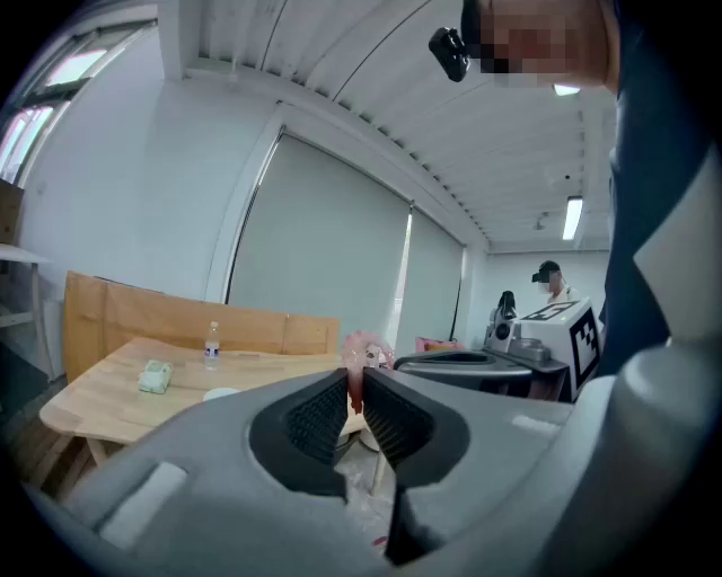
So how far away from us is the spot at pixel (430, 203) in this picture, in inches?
Depth: 88.7 in.
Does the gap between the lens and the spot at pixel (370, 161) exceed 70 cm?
Yes.
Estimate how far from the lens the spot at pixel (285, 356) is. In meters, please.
Somewhere near 1.022 m.
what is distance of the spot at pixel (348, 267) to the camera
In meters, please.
The spot at pixel (348, 267) sits about 1.675 m away.
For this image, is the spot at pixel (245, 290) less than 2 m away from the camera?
Yes.
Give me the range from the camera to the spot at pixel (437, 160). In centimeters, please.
Estimated at 175.9 cm.
